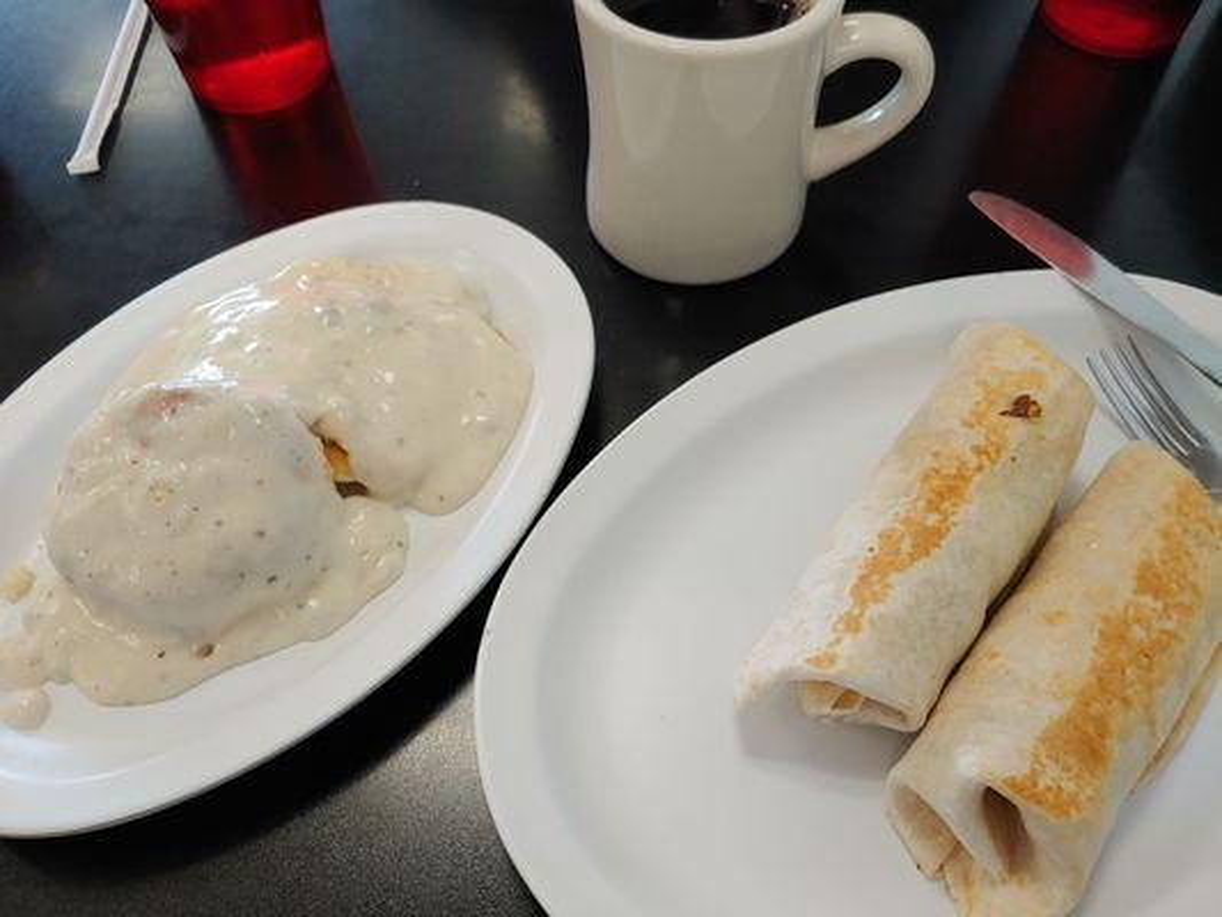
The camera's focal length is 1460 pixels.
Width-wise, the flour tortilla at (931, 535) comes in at 5 centimetres.
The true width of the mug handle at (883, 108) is 3 centimetres.
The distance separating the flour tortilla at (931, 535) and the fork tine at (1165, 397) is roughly 11 centimetres.
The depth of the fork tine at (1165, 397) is 46 centimetres.
